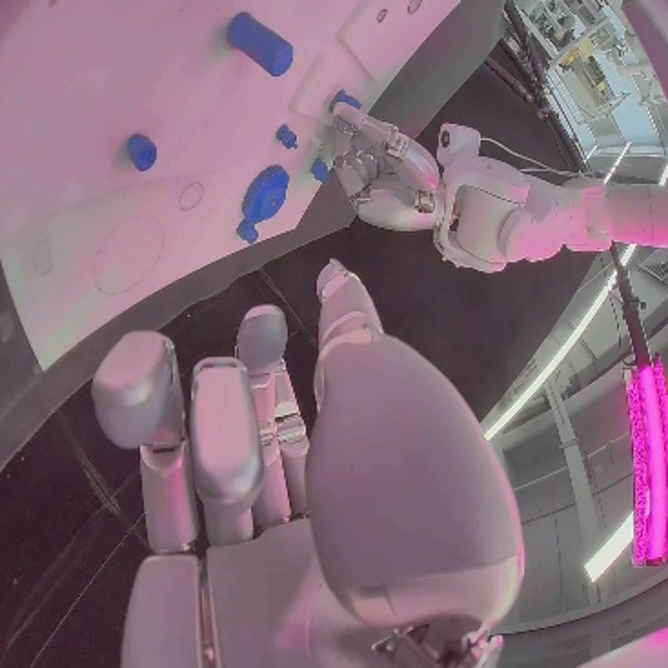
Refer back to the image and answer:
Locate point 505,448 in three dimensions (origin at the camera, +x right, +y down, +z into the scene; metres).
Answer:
(1.883, 0.952, 2.162)

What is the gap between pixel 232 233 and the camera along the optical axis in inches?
10.53

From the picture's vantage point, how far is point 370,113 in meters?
0.309

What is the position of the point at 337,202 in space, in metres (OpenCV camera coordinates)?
(0.008, -0.234, 0.521)

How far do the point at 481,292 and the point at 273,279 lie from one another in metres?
0.896

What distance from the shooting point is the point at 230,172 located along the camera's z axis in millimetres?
191

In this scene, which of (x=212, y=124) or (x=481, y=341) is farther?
(x=481, y=341)

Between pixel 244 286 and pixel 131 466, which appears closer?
pixel 131 466

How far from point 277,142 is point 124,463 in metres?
0.683

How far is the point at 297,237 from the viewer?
1.557 feet

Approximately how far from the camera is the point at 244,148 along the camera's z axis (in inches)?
7.21

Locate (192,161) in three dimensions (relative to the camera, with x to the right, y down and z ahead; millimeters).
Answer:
(-94, -96, 136)

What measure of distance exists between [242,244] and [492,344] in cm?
117.3

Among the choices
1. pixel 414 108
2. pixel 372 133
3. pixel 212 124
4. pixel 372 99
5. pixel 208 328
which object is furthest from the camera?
pixel 208 328

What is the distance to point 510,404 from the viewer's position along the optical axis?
6.407ft

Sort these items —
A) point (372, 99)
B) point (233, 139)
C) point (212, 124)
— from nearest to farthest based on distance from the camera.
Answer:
1. point (212, 124)
2. point (233, 139)
3. point (372, 99)

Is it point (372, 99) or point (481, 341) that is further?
point (481, 341)

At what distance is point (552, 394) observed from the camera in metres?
1.805

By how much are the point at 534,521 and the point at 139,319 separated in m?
3.037

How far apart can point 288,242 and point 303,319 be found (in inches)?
18.19

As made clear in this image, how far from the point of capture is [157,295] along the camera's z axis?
0.701 feet

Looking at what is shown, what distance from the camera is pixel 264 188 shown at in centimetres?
23.6

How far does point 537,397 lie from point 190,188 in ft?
9.597
